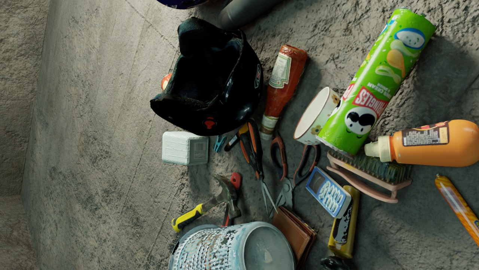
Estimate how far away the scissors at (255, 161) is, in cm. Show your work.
Edge pixels: (245, 123), (268, 215)
True size parallel to the image plane ~ 21.0 cm
Size in pixels = sqrt((268 - 245)**2 + (215 - 123)**2) = 95 px
Focal length ~ 340 px
Depth = focal length * true size / size in pixels = 340 * 21.0 / 95 = 75.2 cm
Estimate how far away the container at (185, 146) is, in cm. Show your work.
Edge pixels: (162, 148), (208, 148)
True size parallel to the image plane ~ 13.1 cm
Size in pixels = 208 - 162 = 46 px
Depth = focal length * true size / size in pixels = 340 * 13.1 / 46 = 96.8 cm
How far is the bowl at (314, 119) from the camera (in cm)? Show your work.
Edge pixels: (329, 87), (304, 144)
True size parallel to the image plane ~ 11.5 cm
Size in pixels = sqrt((329 - 304)**2 + (144 - 87)**2) = 62 px
Depth = focal length * true size / size in pixels = 340 * 11.5 / 62 = 63.1 cm
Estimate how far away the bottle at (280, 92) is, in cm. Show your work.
Edge pixels: (295, 47), (263, 139)
True size parallel to the image plane ~ 20.7 cm
Size in pixels = sqrt((295 - 263)**2 + (139 - 47)**2) = 97 px
Depth = focal length * true size / size in pixels = 340 * 20.7 / 97 = 72.6 cm
